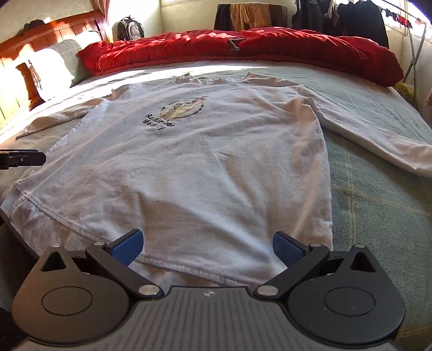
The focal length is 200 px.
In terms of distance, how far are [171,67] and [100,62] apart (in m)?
0.594

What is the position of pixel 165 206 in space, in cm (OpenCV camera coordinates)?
(-4.1, 1.9, 18.7)

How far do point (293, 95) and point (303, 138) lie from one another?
6.08 inches

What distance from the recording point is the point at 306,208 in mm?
167

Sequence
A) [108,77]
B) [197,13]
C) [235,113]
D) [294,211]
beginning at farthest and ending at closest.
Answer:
1. [197,13]
2. [108,77]
3. [235,113]
4. [294,211]

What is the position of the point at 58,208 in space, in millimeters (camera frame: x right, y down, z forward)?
(-190, 28, 200)

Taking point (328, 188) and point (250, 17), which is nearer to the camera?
point (328, 188)

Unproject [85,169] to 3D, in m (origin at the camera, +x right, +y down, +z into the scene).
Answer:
(-0.170, -0.022, 0.240)

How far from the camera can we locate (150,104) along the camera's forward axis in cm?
36.1

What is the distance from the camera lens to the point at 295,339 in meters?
0.036

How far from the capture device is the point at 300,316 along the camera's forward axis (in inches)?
1.68

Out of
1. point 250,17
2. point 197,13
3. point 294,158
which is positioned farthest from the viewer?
point 197,13

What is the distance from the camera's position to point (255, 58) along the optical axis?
0.677 metres

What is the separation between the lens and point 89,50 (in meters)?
0.919

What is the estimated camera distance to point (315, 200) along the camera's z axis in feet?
0.558

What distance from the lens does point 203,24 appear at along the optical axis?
6.201 feet

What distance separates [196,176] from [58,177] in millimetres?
210

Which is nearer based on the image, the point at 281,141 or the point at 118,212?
the point at 118,212

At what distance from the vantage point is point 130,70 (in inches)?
31.31

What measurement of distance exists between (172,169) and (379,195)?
0.802 ft

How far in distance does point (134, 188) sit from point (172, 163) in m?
0.053

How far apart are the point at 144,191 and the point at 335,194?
199mm

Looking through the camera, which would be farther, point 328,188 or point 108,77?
point 108,77
